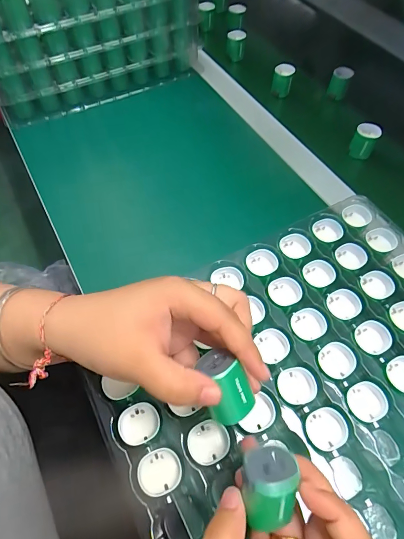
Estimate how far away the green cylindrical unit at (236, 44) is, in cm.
57.4
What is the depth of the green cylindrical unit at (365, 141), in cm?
45.3
